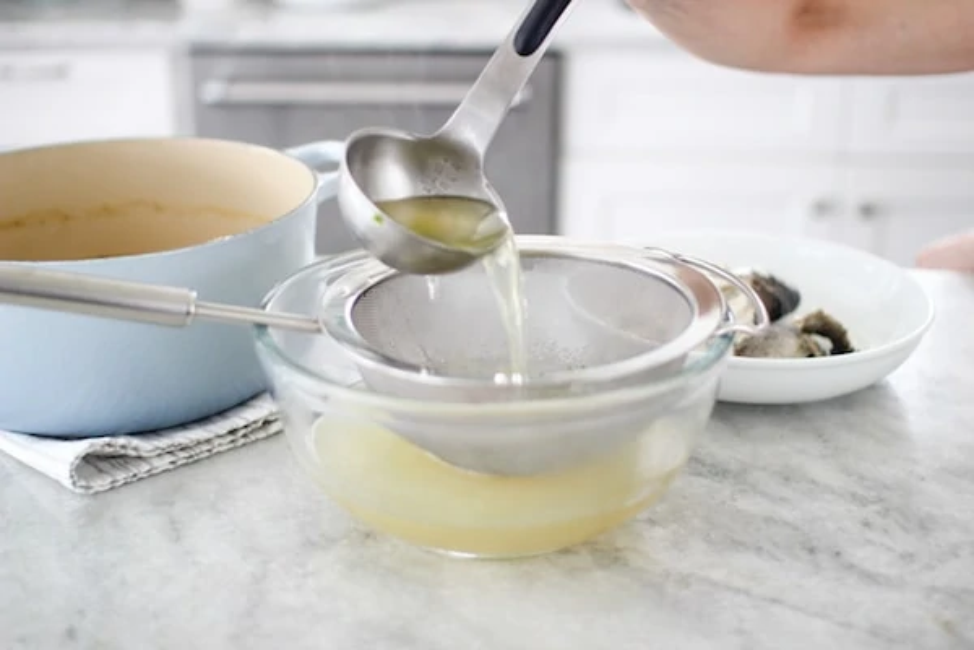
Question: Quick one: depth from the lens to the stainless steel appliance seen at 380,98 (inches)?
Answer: 101 in

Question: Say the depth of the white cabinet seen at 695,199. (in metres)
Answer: 2.65 m

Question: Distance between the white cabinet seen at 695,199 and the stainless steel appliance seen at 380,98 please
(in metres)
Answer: 0.51 m

